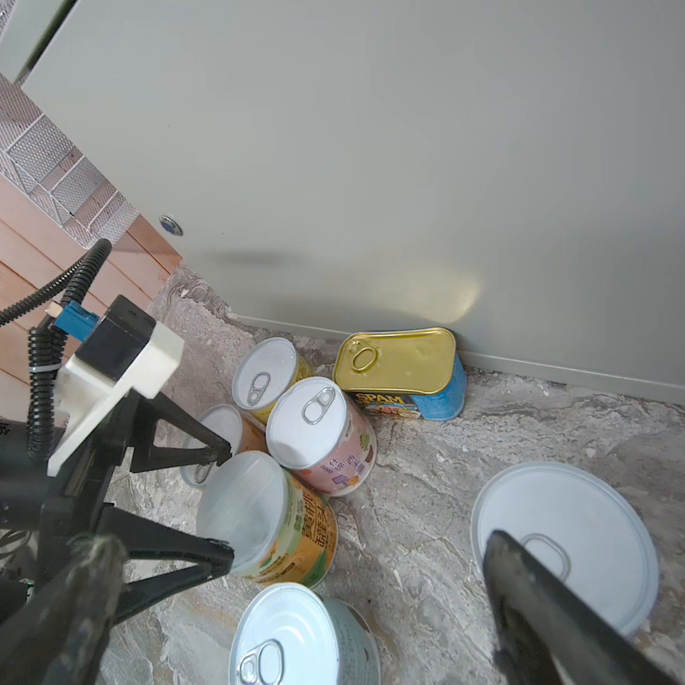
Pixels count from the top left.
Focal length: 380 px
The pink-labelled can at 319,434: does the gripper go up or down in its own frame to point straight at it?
down

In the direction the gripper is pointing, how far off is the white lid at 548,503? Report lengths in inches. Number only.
3

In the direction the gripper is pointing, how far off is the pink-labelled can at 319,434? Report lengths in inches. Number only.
7

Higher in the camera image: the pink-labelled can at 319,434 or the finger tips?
the pink-labelled can at 319,434

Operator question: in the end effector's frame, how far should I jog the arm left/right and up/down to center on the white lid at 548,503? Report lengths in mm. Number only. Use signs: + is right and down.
[+129, +71]

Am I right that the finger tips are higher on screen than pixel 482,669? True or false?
true

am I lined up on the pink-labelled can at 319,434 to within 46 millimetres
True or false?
false

